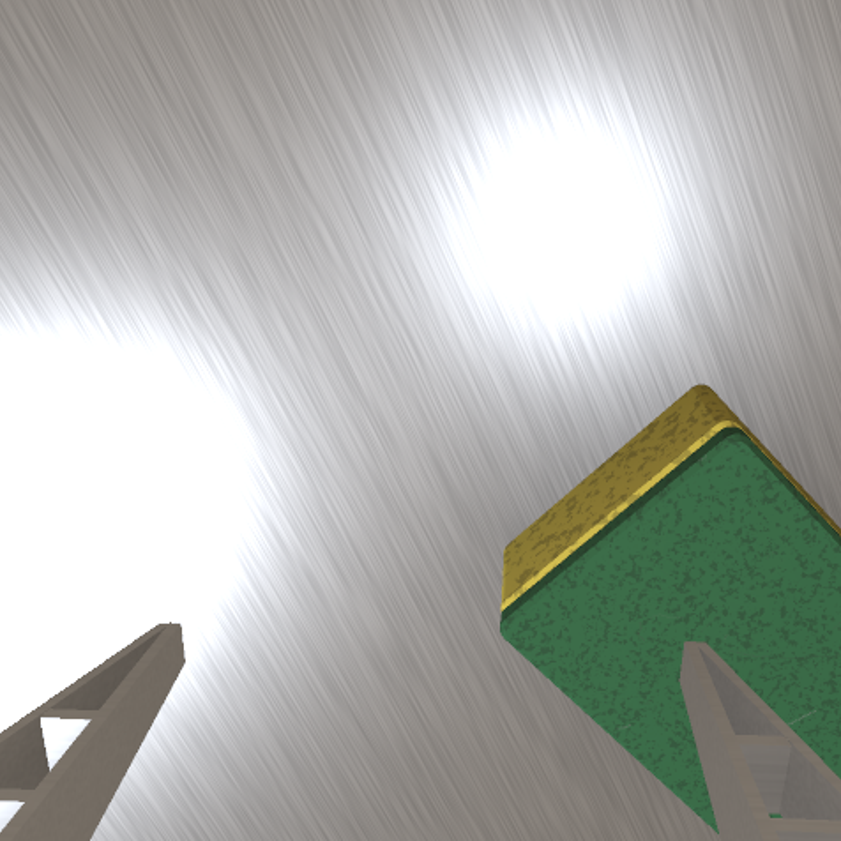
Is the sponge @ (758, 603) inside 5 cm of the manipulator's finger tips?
no
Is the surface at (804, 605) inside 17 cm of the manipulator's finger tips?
yes
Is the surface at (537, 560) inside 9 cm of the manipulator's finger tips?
yes
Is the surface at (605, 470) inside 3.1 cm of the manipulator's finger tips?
no
